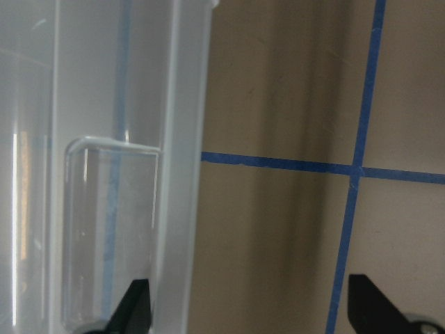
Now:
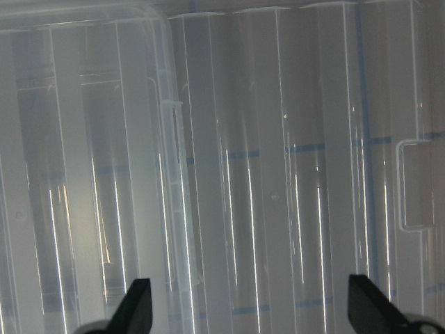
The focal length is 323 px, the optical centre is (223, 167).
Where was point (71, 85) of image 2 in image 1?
out of view
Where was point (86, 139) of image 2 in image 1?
out of view
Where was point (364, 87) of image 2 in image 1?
[371, 88]
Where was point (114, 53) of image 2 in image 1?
out of view
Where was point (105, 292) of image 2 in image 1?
out of view
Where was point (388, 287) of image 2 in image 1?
out of view
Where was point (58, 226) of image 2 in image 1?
out of view
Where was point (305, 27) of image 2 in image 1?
out of view
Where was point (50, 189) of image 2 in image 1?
out of view
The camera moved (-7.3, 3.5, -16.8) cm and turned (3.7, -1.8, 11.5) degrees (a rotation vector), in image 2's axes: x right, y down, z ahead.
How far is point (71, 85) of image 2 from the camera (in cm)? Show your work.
Same point in image 1: out of view, so can't triangulate
Depth ≈ 47.1 cm
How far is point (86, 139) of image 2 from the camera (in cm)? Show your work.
Same point in image 1: out of view, so can't triangulate
Depth ≈ 47.6 cm
